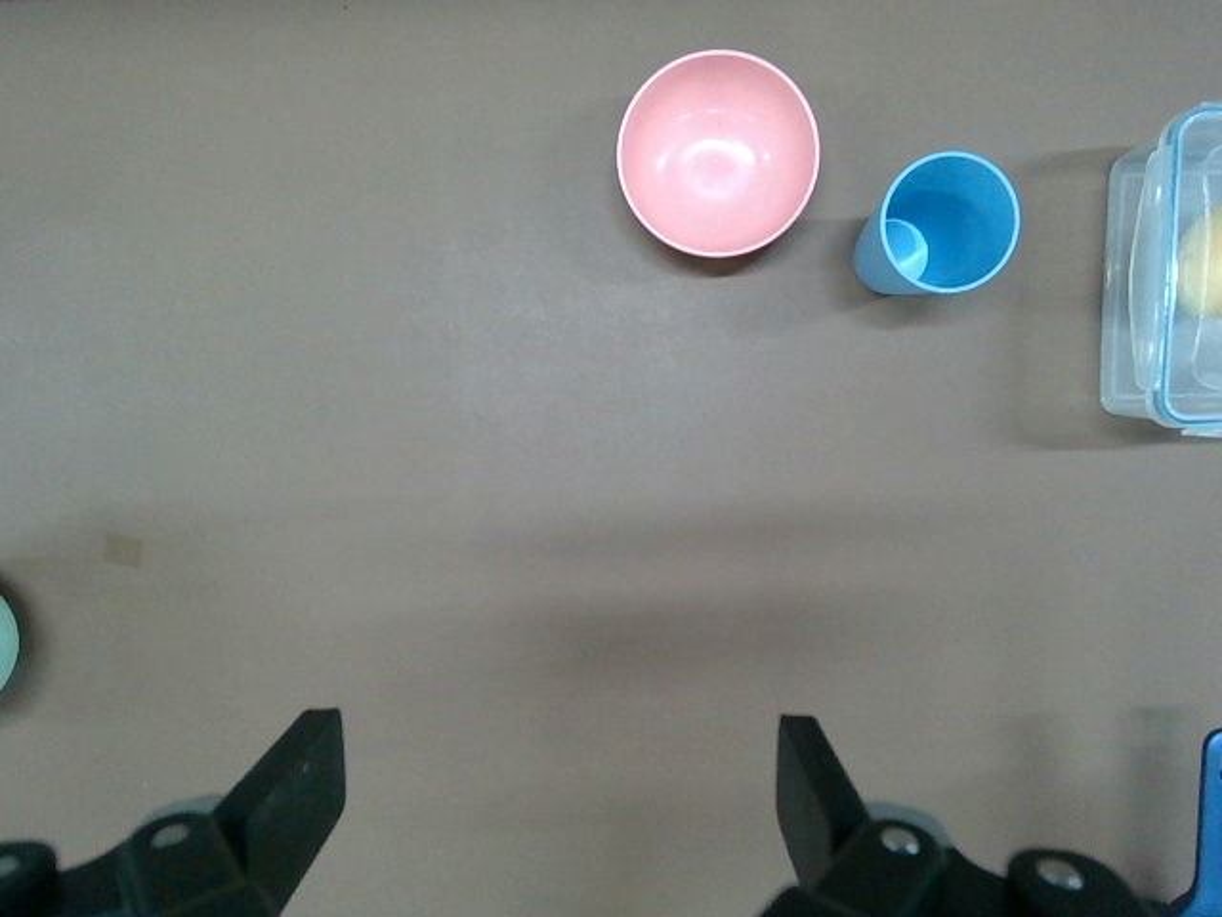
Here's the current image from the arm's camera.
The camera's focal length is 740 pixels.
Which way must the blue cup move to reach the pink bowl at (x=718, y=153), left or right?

Left.

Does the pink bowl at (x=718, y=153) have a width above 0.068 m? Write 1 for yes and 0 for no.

1

